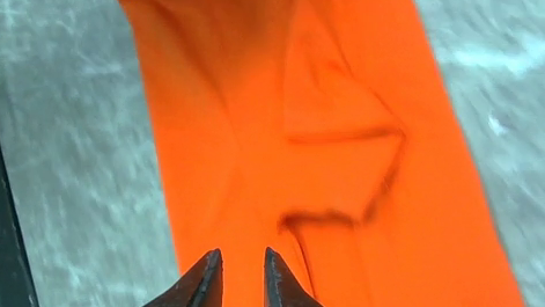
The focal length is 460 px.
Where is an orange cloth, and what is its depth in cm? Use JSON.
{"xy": [309, 137], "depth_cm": 32.3}
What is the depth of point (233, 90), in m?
0.355
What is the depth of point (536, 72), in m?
0.291
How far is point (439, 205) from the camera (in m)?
0.300
